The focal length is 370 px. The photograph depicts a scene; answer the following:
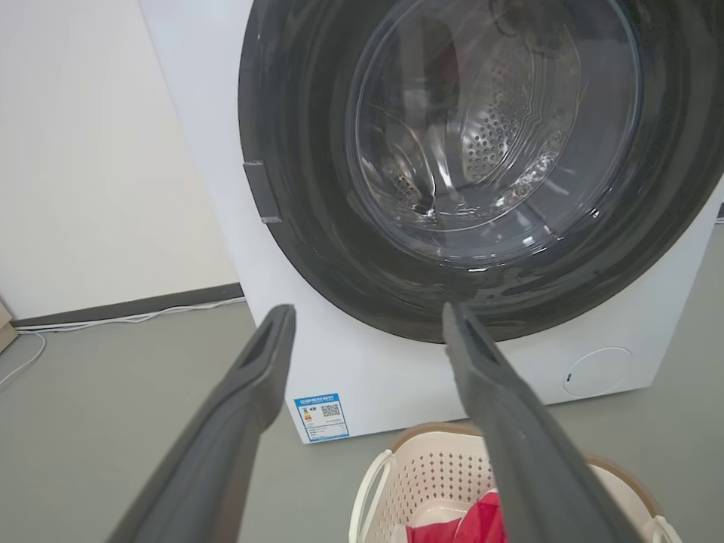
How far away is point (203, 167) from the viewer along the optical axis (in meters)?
0.381

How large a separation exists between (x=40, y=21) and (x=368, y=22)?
2.849ft

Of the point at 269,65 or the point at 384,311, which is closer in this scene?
the point at 269,65

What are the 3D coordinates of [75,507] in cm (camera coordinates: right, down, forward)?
(-49.0, 40.5, 62.8)

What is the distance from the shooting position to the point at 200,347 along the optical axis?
94.5 cm

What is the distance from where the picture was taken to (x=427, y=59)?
368mm

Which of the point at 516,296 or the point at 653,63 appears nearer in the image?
the point at 653,63

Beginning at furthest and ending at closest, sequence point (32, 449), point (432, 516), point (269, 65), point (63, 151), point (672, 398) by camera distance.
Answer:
point (63, 151)
point (32, 449)
point (672, 398)
point (432, 516)
point (269, 65)

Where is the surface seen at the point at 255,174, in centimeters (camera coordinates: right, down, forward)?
(-10.4, -9.5, 35.9)

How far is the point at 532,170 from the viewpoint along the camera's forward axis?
0.441 m

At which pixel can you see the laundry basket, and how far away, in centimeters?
(426, 475), 50.9 centimeters

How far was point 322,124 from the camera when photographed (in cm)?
35.6

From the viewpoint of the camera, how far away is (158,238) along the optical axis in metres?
1.048

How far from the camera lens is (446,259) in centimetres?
44.8

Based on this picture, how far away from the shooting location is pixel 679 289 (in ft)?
1.626

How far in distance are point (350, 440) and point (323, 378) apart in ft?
0.533

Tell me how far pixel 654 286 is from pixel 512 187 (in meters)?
0.257

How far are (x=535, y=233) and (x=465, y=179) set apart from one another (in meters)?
0.108
